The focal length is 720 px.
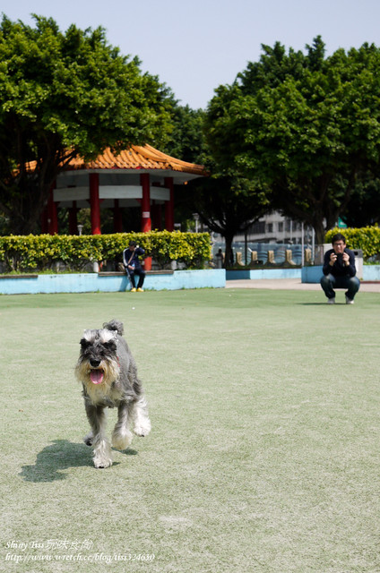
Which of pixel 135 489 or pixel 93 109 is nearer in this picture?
pixel 135 489

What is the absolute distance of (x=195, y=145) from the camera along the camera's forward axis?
167ft

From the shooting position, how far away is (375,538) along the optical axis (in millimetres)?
3359

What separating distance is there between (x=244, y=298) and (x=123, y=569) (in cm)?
1790

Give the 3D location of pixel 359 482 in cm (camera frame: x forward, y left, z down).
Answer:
(423, -101, 116)

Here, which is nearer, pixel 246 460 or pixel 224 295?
pixel 246 460

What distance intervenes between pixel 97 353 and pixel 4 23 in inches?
1292

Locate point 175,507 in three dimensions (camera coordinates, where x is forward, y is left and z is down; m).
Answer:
(3.82, 0.08, 1.18)

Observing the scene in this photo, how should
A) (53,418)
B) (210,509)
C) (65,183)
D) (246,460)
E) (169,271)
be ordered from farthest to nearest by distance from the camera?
1. (65,183)
2. (169,271)
3. (53,418)
4. (246,460)
5. (210,509)

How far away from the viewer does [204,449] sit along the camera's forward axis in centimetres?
500

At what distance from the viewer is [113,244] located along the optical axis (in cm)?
2722

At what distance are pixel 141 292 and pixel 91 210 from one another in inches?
562

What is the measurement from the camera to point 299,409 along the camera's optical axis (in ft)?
20.3

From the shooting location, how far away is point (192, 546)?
3.29 meters

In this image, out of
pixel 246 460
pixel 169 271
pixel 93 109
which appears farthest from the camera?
pixel 93 109

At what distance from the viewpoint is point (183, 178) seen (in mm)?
42812

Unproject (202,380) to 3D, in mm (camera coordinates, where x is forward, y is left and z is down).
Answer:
(7621, -129, 1008)

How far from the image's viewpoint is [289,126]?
127 feet

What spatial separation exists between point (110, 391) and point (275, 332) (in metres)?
7.58

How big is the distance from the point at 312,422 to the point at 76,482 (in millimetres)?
2187

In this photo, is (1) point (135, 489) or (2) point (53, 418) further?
(2) point (53, 418)

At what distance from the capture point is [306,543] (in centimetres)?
330

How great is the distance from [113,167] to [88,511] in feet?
114
